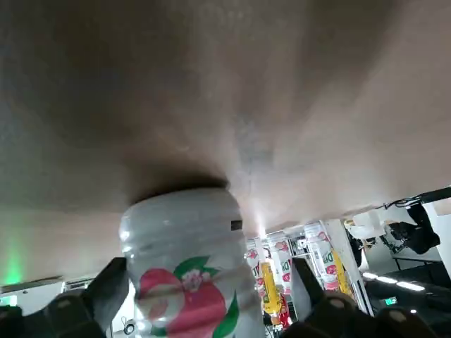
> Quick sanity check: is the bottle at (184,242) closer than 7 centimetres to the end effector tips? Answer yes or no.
yes
